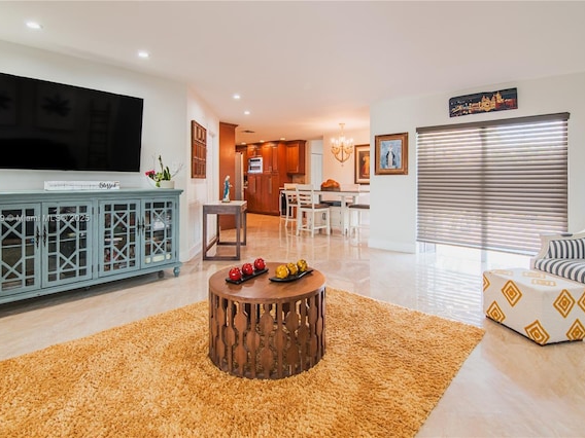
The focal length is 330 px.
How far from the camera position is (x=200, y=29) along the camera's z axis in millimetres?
2858

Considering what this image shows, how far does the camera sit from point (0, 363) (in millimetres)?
1922

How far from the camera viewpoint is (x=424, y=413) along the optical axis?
5.01ft

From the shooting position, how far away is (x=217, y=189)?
6.91 metres

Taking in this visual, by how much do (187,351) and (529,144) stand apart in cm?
473

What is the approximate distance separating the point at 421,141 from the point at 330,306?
350 centimetres

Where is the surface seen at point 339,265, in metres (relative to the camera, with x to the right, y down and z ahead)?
(0.63, 0.63, 4.45)

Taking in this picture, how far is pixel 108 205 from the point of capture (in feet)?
10.5

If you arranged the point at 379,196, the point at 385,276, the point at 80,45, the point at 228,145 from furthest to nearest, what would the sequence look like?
the point at 228,145
the point at 379,196
the point at 385,276
the point at 80,45

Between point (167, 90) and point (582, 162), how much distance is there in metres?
5.17

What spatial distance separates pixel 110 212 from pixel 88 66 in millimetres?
1699

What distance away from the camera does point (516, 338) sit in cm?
233

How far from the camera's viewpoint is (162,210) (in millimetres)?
3637

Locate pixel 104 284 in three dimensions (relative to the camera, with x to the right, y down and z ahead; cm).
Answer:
(-204, 71, 354)

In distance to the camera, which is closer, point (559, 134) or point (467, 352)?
point (467, 352)

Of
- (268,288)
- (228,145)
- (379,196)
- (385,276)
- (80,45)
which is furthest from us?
(228,145)

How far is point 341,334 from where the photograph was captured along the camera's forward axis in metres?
2.33

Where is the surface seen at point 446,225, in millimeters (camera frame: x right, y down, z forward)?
(2345, 102, 5046)

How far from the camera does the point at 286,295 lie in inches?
71.0

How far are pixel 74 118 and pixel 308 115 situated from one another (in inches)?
165

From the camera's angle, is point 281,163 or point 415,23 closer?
point 415,23

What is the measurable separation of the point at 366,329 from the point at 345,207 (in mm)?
4673

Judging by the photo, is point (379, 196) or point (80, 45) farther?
point (379, 196)
